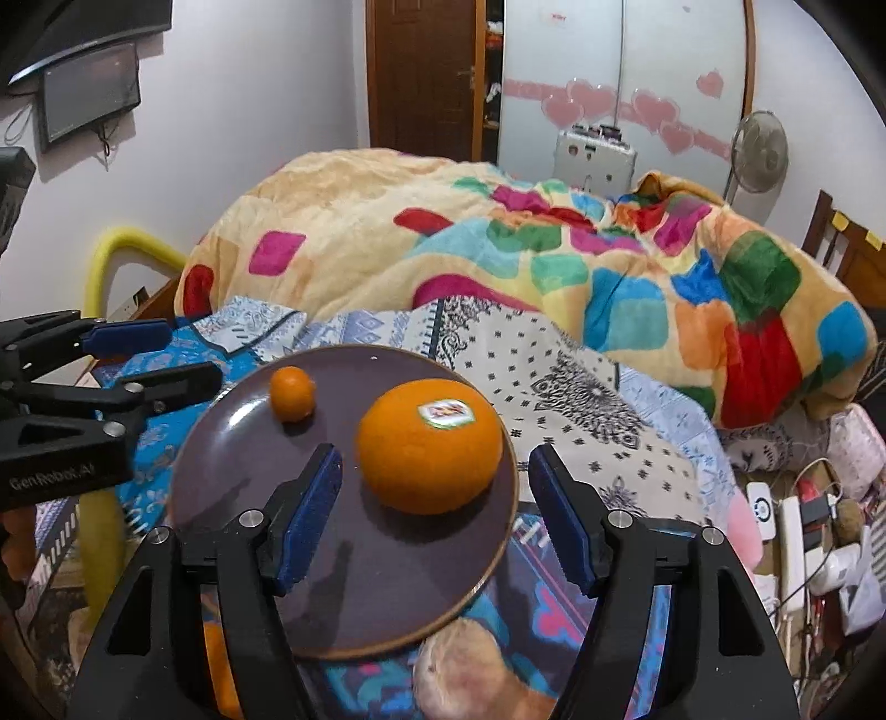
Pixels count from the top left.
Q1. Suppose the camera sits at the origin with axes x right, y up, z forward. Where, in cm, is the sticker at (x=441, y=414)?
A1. [0.3, -1.8, 13.5]

